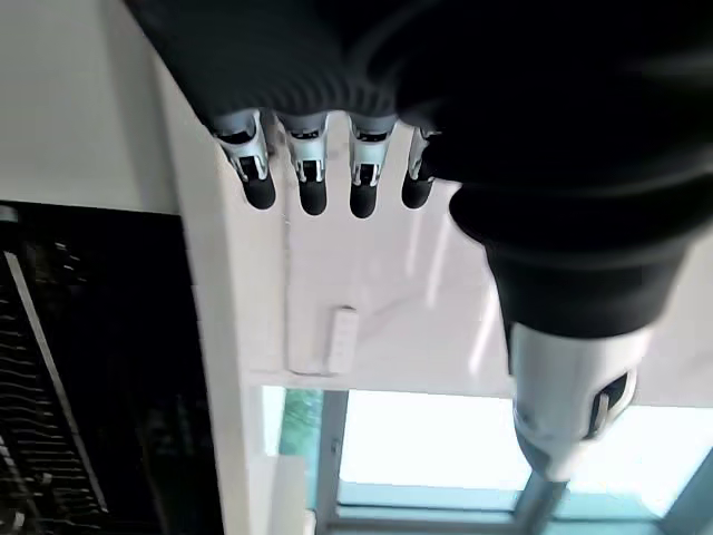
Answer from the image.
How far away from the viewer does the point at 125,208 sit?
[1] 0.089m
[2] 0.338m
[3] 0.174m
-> 2
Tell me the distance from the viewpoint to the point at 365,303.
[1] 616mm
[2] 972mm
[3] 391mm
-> 2
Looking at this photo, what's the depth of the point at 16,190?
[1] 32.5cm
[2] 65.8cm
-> 1
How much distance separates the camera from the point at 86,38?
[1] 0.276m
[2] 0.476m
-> 1
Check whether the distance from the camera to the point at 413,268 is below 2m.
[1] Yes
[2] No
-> 1
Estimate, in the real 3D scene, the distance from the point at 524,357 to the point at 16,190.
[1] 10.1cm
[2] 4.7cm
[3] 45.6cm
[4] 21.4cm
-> 3
